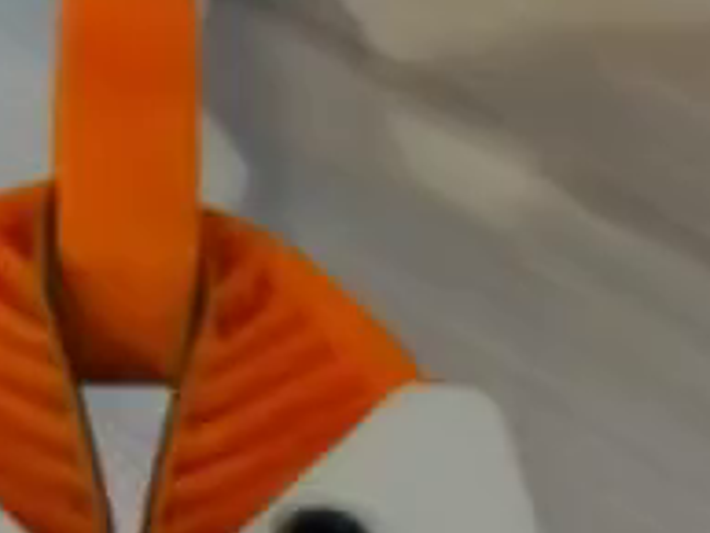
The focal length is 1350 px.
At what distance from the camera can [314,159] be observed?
1.073ft

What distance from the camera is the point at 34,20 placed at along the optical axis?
1.061ft

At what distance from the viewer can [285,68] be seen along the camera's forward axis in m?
0.324

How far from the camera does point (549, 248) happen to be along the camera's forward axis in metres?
0.329

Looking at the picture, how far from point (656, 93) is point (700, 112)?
1.0cm

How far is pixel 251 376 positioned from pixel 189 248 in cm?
2.1

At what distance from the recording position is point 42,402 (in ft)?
0.532

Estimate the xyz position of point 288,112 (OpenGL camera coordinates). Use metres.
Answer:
(-0.016, 0.037, -0.326)

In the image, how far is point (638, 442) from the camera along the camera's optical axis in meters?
0.333

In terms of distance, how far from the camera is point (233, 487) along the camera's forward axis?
0.158 m

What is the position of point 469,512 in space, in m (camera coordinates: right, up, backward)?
(0.012, -0.026, -0.152)

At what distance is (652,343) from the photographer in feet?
1.085

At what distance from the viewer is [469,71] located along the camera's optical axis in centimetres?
32.4

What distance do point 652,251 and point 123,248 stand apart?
0.588 ft

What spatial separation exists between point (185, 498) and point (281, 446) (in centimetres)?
1.4

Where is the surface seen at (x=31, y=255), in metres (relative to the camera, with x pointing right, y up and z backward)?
(-0.043, 0.001, -0.176)

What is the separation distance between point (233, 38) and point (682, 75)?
0.338 ft
